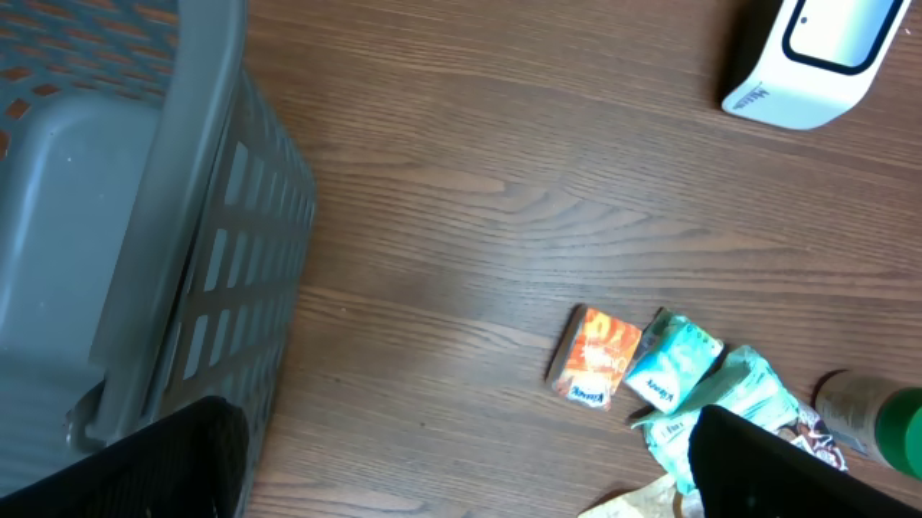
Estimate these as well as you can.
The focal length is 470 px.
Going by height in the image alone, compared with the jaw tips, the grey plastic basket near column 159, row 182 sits higher.
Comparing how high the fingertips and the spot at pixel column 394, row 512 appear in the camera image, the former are higher.
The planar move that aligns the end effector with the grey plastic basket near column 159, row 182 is 2.9 inches left and 1.5 inches up.
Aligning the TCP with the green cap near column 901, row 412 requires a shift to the right.
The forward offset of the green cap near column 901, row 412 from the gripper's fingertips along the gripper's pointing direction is 7.3 inches.
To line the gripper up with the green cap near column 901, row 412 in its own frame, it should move 12.6 inches right and 6.9 inches down.
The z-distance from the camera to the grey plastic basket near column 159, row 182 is 4.6 inches.
